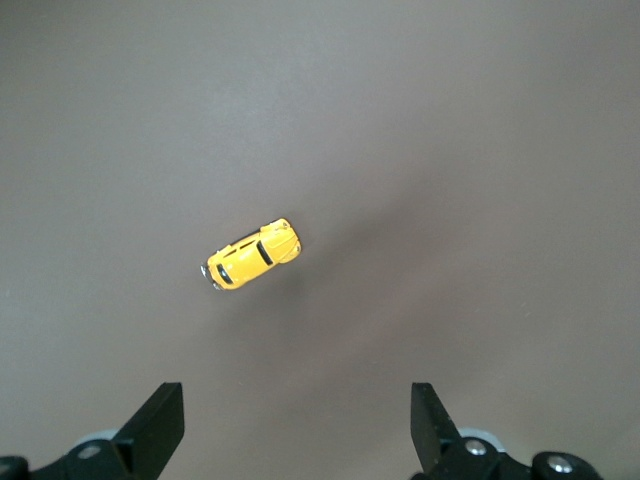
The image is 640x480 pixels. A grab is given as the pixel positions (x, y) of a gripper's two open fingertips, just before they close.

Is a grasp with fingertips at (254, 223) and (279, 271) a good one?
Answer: Yes

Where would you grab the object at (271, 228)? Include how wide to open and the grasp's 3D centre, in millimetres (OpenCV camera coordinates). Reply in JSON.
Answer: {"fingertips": [[240, 231], [267, 278]], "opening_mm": 63, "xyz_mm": [-79, 13, 445]}

